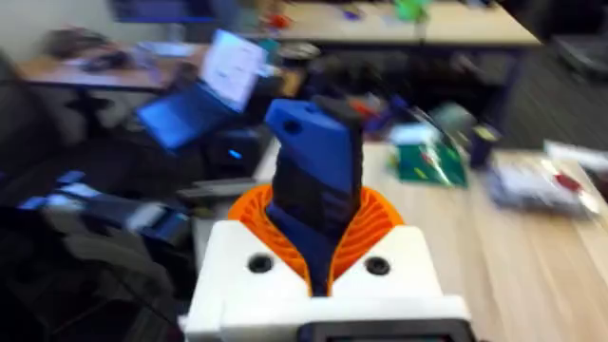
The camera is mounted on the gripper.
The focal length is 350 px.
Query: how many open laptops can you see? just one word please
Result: one
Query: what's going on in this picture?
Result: it's a blurry view from a white, orange and dark blue gripper over a light wooden table with a few items on it, with an open laptop and more desks in the background.
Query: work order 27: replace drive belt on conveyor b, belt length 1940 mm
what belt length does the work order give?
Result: 1940 mm
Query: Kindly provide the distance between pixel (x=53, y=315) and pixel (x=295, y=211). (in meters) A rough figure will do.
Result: About 1.9 m apart.
